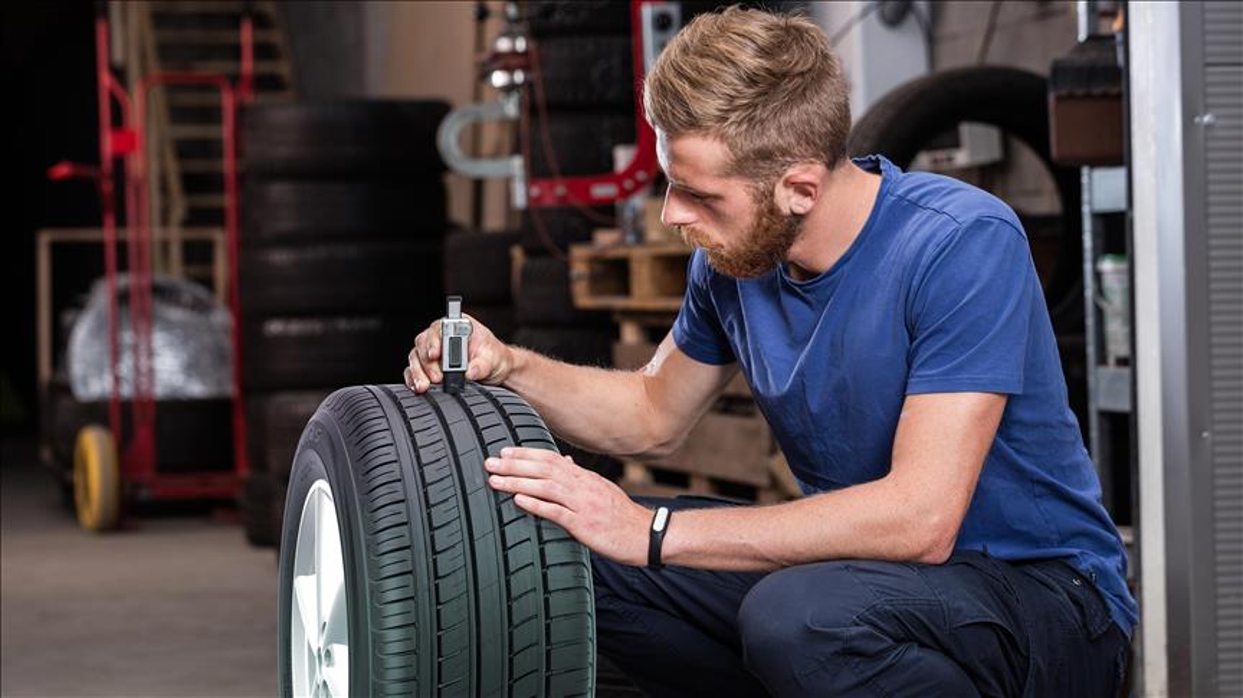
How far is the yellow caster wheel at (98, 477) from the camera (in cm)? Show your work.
Opposite edges: (96, 424), (96, 532)
True size ≈ 38.1 cm
Apparent size = 532 − 424 = 108 px
Focal length ≈ 1790 px
Distance = focal length × true size ÷ apparent size = 1790 × 38.1 ÷ 108 = 631.5 cm
